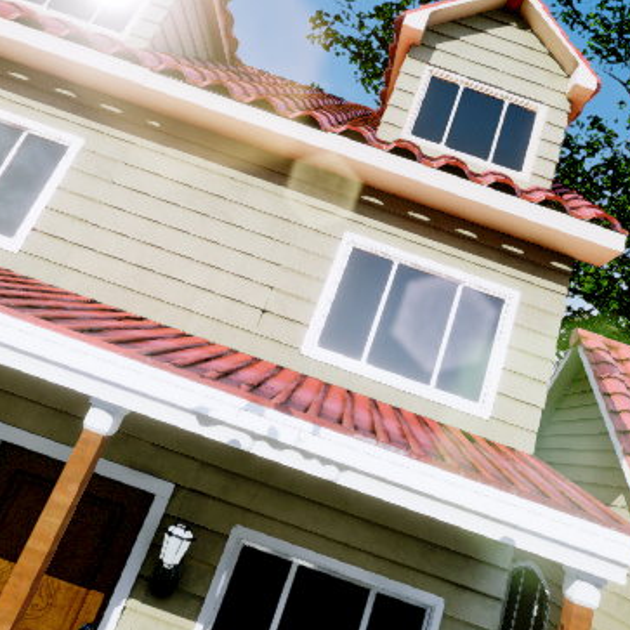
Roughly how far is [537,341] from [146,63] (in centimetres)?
505

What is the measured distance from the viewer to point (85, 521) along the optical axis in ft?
17.9

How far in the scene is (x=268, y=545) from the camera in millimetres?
5332

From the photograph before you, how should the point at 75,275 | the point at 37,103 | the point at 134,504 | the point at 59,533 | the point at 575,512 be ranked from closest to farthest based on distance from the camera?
the point at 575,512
the point at 59,533
the point at 134,504
the point at 75,275
the point at 37,103

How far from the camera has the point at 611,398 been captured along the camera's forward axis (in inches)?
316

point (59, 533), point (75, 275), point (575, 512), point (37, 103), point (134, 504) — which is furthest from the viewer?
point (37, 103)

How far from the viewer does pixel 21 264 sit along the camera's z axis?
587 centimetres

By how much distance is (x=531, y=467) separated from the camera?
4657 millimetres

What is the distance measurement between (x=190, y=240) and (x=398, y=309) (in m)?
2.30

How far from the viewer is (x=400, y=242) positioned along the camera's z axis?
5932 millimetres

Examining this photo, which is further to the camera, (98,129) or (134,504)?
(98,129)

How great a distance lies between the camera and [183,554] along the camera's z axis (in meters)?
5.10

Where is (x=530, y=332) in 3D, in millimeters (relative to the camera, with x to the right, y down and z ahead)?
(2288, 165, 5725)

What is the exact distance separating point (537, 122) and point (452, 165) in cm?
128

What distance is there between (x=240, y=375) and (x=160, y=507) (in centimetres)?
184

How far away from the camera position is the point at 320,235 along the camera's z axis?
5.95m

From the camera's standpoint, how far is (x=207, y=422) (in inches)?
142

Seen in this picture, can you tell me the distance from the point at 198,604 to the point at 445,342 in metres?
3.21

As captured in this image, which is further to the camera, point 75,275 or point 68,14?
point 68,14

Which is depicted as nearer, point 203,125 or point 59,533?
point 59,533

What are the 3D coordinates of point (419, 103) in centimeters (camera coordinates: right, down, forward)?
(125, -255, 630)

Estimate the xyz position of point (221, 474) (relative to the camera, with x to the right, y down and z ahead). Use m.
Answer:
(-0.82, 1.42, 5.46)

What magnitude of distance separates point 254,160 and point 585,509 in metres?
4.59
